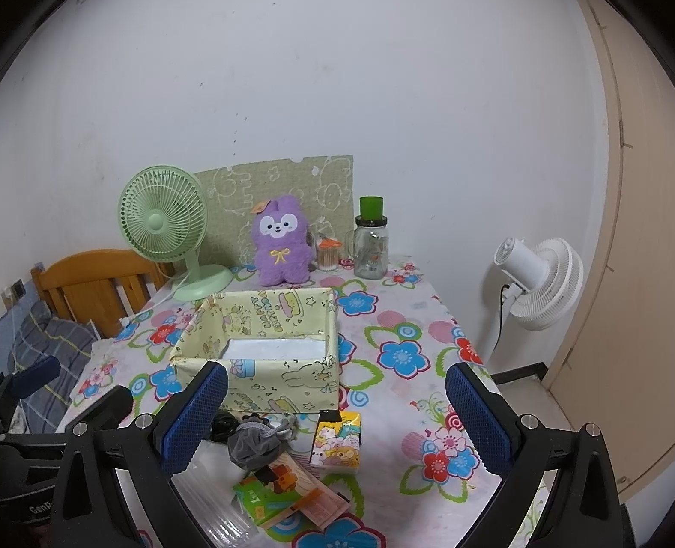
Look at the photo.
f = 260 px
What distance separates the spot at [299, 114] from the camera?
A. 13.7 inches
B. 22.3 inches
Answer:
B
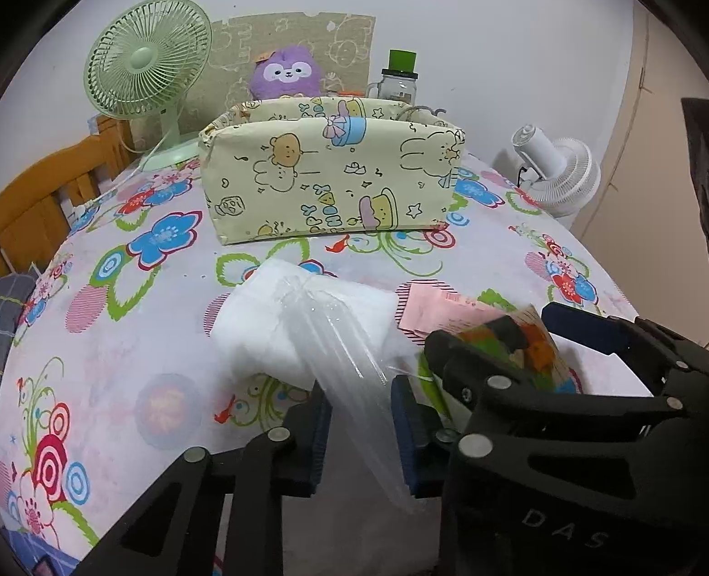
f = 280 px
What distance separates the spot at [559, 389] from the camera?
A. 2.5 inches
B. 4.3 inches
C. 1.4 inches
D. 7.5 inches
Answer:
B
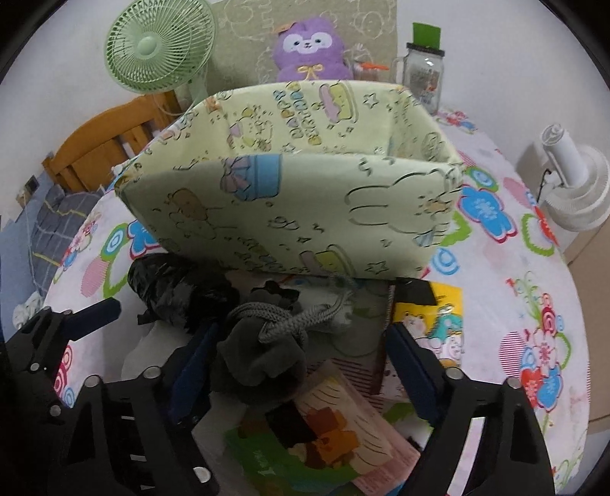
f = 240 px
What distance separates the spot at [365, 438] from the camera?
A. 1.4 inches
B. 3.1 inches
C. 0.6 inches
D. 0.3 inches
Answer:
B
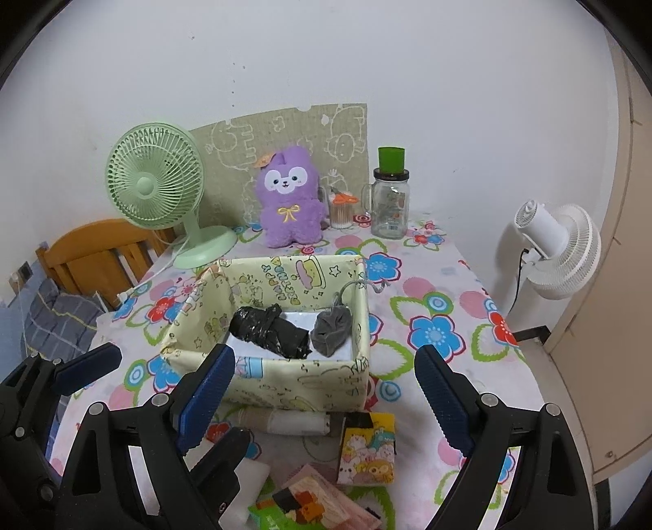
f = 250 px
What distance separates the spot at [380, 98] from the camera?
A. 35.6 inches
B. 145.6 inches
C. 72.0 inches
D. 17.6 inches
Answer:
D
